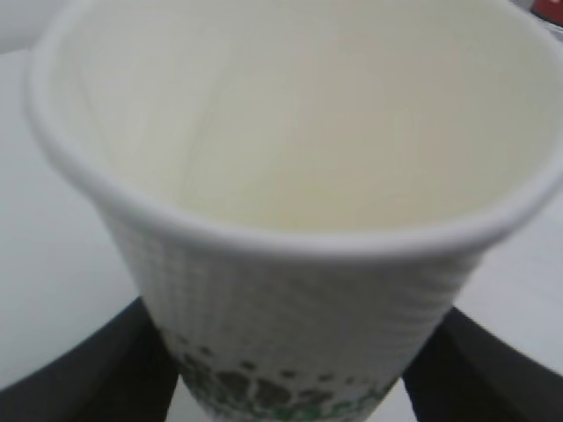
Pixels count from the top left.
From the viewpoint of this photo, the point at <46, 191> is 243 mm away.
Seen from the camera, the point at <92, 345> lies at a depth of 80 mm.
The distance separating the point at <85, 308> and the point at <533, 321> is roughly 225 mm.
